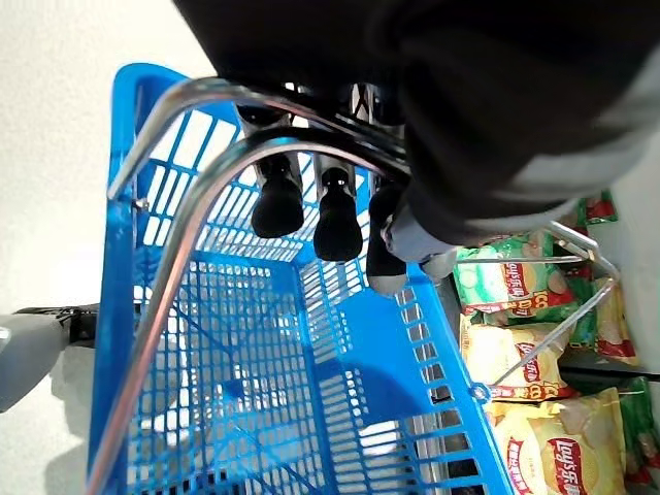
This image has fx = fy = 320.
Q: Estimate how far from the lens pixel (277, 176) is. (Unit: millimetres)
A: 127
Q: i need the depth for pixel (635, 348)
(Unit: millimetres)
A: 644
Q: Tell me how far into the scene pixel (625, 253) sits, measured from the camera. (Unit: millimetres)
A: 666
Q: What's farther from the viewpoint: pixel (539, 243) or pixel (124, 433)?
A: pixel (539, 243)
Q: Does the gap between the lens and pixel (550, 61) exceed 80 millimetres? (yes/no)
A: No
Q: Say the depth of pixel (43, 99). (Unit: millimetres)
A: 666
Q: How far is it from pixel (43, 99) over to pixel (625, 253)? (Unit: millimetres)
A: 1247
